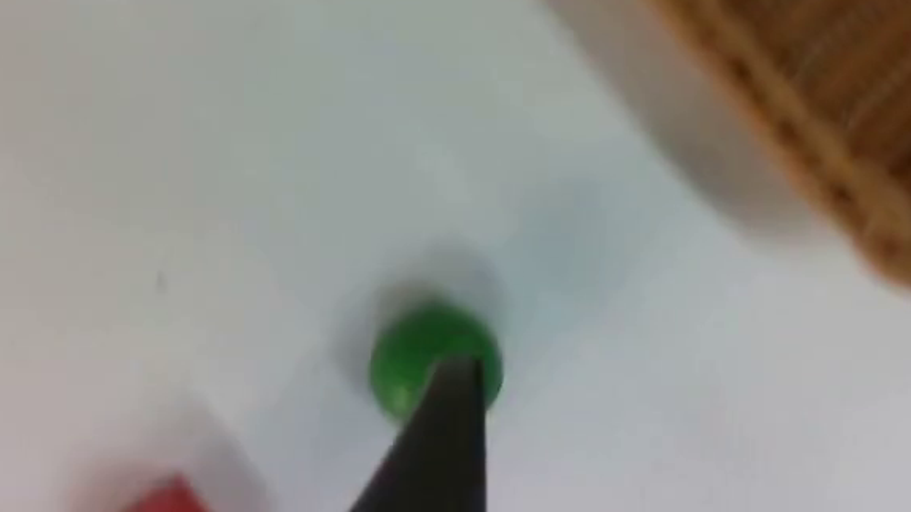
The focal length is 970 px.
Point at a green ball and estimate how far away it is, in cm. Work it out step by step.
Position in the image: (438, 330)
Endpoints: (369, 369), (497, 347)
Apparent size = √((497 − 369)² + (369 − 347)²) = 130 px
Actual size ≈ 4.3 cm
Distance = focal length × actual size / apparent size = 970 × 4.3 / 130 = 32.1 cm
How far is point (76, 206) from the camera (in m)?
0.327
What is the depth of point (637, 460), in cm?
33.9
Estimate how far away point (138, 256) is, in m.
0.328
